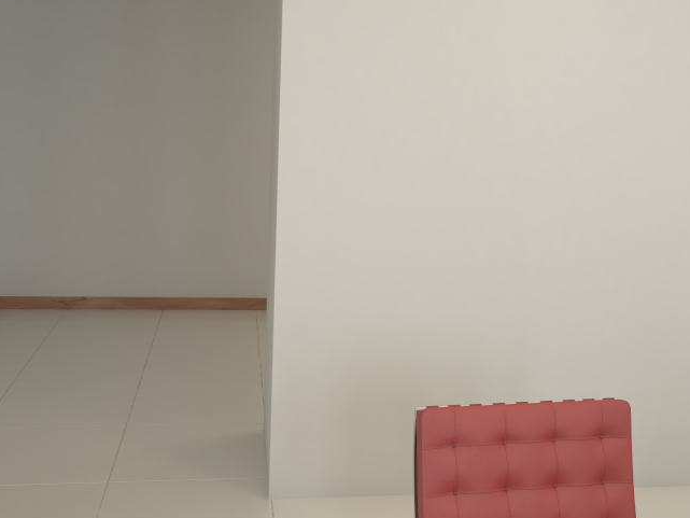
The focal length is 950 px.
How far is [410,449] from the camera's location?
417 cm

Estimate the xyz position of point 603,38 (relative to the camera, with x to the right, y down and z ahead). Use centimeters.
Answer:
(109, -93, 393)

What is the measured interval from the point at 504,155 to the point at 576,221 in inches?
17.2

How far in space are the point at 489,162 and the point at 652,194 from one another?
2.48 feet

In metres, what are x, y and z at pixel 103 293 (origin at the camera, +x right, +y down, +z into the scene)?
(-1.81, 0.26, 7.35)

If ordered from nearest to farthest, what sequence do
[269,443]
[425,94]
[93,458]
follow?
[425,94], [269,443], [93,458]

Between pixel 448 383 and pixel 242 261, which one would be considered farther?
pixel 242 261

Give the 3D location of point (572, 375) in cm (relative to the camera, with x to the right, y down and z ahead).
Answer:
(101, 52, 419)

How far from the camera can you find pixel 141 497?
4.14 metres

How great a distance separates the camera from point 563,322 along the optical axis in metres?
4.14

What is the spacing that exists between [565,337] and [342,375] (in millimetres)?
992

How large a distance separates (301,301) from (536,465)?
1.41m

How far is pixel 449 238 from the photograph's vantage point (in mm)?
4014

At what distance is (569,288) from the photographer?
412 cm

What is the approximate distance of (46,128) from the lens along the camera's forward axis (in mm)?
7084

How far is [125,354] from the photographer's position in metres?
6.20

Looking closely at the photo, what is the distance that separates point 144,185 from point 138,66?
0.88 metres

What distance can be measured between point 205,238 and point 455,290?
12.0 ft

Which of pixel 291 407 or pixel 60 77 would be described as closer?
pixel 291 407

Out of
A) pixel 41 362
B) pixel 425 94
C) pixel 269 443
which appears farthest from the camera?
pixel 41 362

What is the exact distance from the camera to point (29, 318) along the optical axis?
704 cm

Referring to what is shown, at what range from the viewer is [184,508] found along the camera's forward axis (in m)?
4.03

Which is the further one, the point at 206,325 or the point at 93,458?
the point at 206,325
